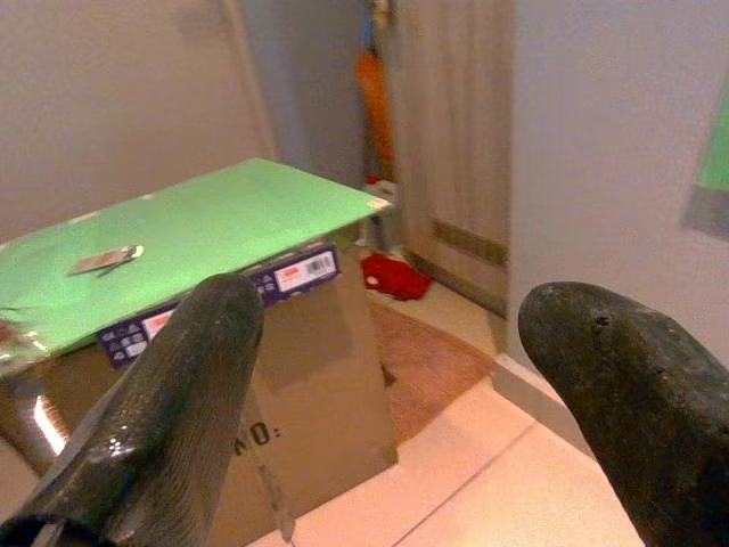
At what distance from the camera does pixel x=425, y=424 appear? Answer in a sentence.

It's roughly 36.4 in from the lens.

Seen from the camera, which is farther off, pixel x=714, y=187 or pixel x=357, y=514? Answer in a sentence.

I'd go with pixel x=357, y=514.

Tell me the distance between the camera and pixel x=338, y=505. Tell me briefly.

Close to 32.0 in.

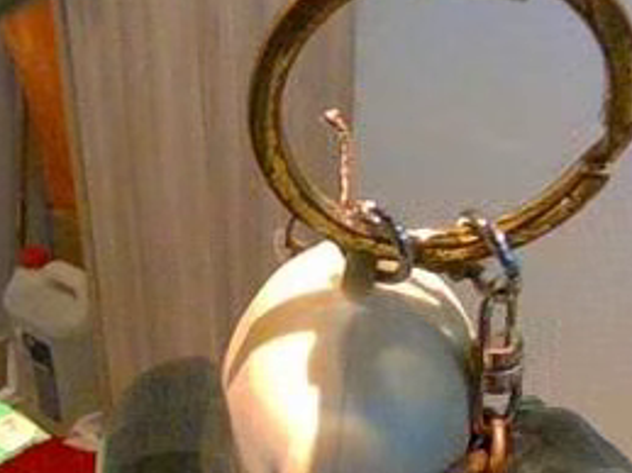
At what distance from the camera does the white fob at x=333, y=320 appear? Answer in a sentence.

It's roughly 3.4 in from the lens.

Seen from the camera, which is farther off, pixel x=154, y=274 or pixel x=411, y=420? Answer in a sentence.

I'd go with pixel x=154, y=274.

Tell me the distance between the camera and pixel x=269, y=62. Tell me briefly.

Close to 3.5 in.

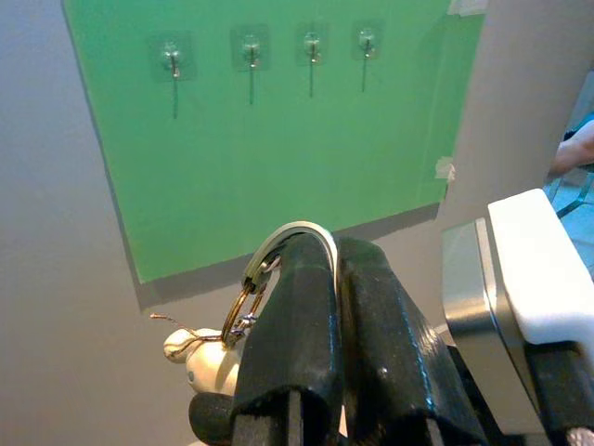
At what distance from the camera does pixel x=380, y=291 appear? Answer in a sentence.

It's roughly 2.8 in from the lens.

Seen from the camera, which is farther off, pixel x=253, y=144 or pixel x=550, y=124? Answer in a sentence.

I'd go with pixel x=550, y=124.

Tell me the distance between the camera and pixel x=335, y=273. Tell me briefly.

Close to 3.3 in.

